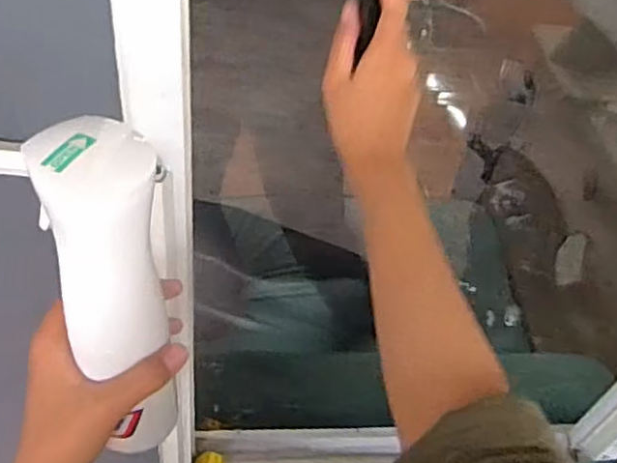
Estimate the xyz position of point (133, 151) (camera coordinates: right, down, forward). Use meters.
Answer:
(-0.076, -0.035, 0.286)

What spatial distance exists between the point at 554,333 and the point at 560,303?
87mm

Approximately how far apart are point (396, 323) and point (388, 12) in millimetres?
211

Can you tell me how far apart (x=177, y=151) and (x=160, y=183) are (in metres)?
0.033

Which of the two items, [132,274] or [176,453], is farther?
[176,453]

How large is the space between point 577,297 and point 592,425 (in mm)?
480

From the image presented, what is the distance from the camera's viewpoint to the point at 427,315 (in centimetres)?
44.6

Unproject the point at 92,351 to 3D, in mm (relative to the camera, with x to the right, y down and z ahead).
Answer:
(-113, 63, 341)

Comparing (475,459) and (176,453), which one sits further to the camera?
(176,453)

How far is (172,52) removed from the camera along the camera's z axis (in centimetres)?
50.0

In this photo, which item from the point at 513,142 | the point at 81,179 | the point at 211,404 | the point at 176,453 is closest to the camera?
the point at 81,179

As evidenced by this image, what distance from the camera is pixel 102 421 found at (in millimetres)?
335

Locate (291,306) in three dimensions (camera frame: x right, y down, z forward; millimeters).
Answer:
(-54, 234, 2058)

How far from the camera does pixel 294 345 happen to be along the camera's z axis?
6.955ft

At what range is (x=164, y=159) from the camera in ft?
1.896

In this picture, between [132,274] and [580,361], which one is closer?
[132,274]

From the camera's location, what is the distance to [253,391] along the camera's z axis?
219.5cm

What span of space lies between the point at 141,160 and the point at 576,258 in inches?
47.59

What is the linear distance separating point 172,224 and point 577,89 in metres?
1.285

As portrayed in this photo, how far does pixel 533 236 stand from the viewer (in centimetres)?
178.4

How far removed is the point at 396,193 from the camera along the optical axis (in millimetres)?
492

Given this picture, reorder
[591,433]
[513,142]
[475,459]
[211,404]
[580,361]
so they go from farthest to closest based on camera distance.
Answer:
[211,404], [513,142], [580,361], [591,433], [475,459]

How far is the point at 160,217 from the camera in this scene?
60.7 cm
